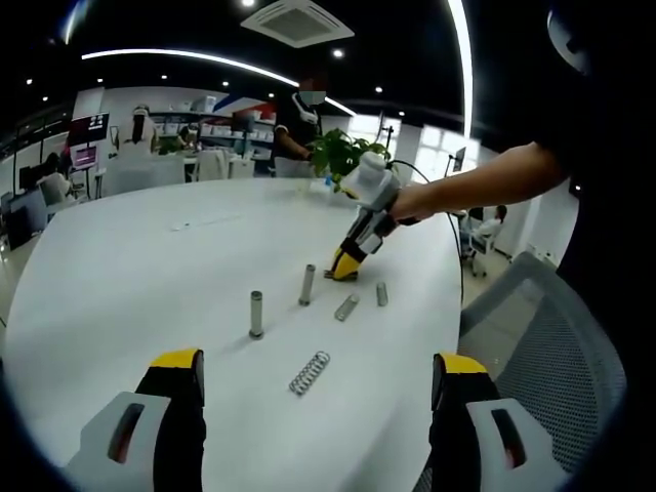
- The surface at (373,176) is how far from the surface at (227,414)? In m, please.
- 0.33 m
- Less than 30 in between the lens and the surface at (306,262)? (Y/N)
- Y
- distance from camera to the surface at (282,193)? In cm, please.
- 94 cm
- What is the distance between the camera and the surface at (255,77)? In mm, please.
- 3570 mm
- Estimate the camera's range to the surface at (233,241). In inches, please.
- 16 in
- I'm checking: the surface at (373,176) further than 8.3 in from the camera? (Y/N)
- Y
